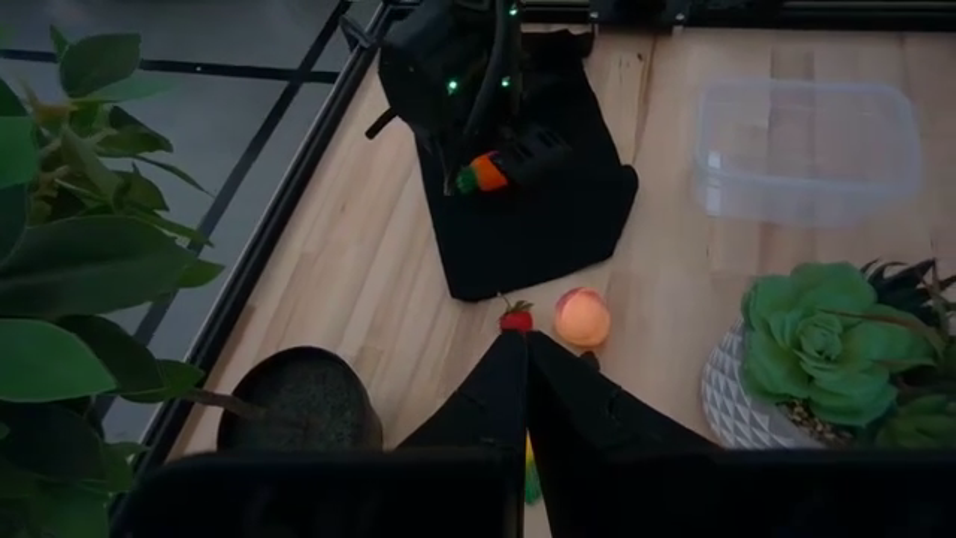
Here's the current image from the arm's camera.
Q1. Looking down the gripper's axis, how far ahead of the tips is the plant pot at (303,383)? Use a full sentence.
A1. The plant pot at (303,383) lies ahead of the gripper tips, along the gripper axis, by 244 millimetres.

Q2. L/R offset to the plant pot at (303,383) from the tips? Use a full sentence.
A2. The lateral shift required before the jaws line up with the plant pot at (303,383) is 157 millimetres to the left.

Q3. Ignoring left-right and up-down, how far ahead of the fingers along the tool axis is the strawberry? Use a full sentence.
A3. The fingertips would draw level with the strawberry after a forward move of 316 millimetres.

Q4. If the gripper were to line up with the orange ball, would it shift left or right? Use a full sentence.
A4. The orange ball lies to the gripper's right.

Q5. How far forward of the tool tip is the orange ball, along the tool axis? Use a full sentence.
A5. The gripper's remaining advance to be level with the orange ball is 291 millimetres.

